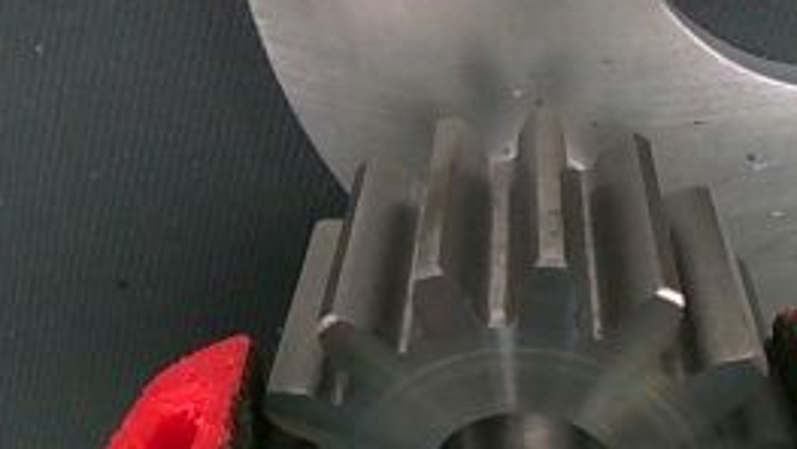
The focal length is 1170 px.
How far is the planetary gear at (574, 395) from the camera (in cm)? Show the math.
True size ≈ 3.8 cm
Opposite edges: (268, 395), (774, 395)
Apparent size = 774 - 268 = 506 px
Distance = focal length · true size / apparent size = 1170 · 3.8 / 506 = 8.8 cm
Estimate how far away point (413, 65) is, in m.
0.13
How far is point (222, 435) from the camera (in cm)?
8.0
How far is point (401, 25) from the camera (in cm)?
13.2
